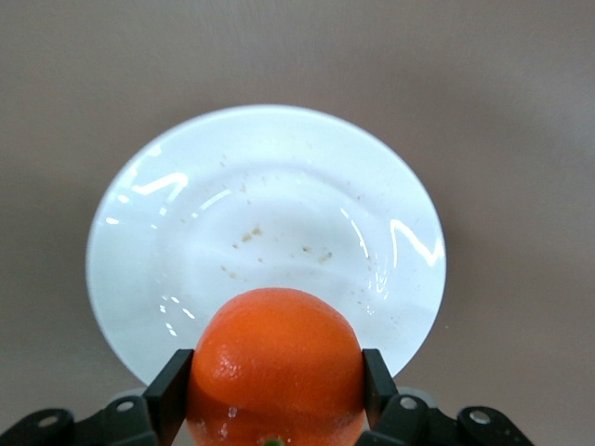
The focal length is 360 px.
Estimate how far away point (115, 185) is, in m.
0.205
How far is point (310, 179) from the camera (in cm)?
23.2
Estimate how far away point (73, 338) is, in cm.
27.1
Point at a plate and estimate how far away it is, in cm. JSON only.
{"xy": [251, 197], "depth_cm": 23.9}
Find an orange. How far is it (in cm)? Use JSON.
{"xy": [277, 372], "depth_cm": 12.2}
